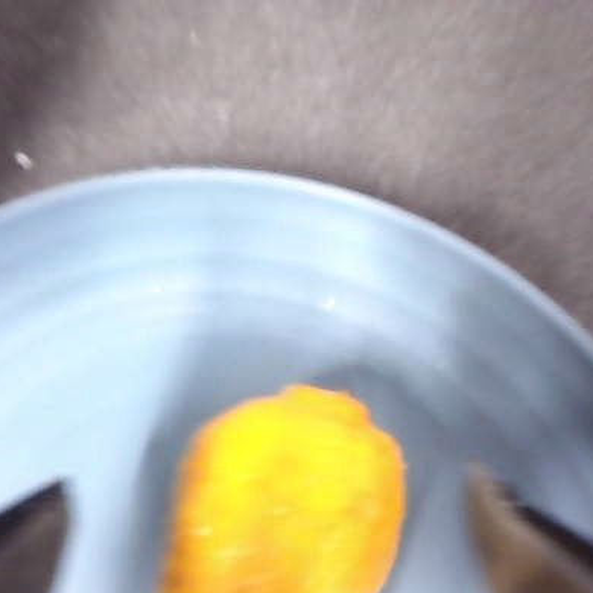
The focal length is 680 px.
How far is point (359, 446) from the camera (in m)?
0.115
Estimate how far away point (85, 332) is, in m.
0.152
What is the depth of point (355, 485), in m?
0.113
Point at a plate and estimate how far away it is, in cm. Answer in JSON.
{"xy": [155, 303], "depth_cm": 15.0}
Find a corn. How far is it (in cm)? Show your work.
Position in the image: (285, 561)
Endpoints: (167, 546), (379, 590)
Size in pixels = √((379 - 167)² + (590 - 546)²) = 217 px
True size ≈ 3.7 cm
Distance from the camera = focal length · true size / size in pixels = 680 · 3.7 / 217 = 11.6 cm
